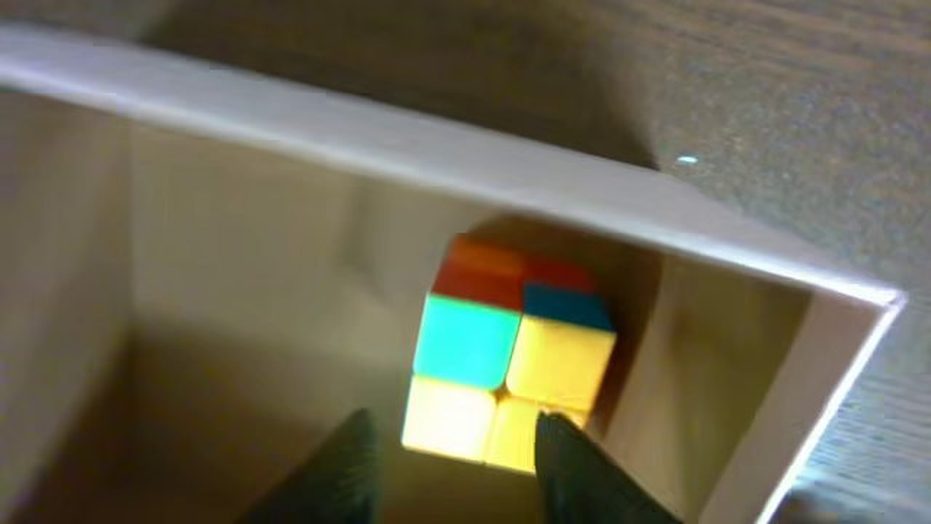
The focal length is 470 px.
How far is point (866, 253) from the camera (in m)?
0.16
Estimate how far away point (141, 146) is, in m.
0.17
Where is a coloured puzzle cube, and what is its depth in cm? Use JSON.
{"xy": [515, 342], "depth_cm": 12.4}
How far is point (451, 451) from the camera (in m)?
0.14
